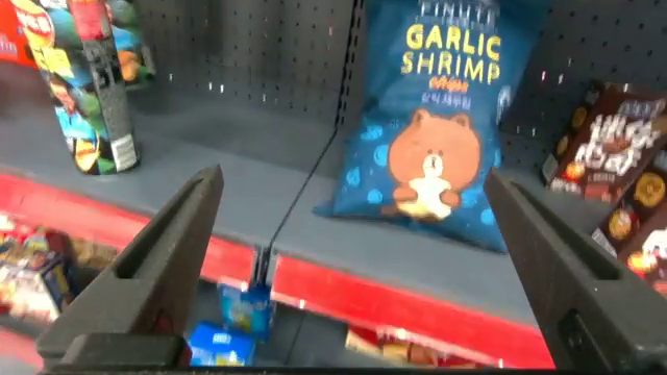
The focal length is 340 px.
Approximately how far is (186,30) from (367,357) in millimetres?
650

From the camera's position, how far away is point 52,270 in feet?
1.834

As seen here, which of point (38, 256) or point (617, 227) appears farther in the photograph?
point (38, 256)

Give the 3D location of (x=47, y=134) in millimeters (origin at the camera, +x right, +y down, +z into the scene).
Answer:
(-351, -65, 420)

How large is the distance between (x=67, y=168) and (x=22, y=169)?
0.040 meters

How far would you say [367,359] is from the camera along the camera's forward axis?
0.654 metres

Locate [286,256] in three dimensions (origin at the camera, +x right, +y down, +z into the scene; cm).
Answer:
(-4.3, 6.4, 32.0)

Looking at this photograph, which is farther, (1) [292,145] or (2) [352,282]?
(1) [292,145]

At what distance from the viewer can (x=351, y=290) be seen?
12.24 inches

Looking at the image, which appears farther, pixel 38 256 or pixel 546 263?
pixel 38 256

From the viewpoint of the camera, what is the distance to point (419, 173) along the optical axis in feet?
1.018

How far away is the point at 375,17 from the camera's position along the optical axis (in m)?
0.343

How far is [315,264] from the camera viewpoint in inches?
12.45

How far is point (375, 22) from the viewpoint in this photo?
34.2 centimetres

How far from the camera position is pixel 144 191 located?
1.189 ft

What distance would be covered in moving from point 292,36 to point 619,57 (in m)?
0.412

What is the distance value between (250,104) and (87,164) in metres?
0.261

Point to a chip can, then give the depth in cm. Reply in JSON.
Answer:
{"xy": [99, 115], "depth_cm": 32.8}
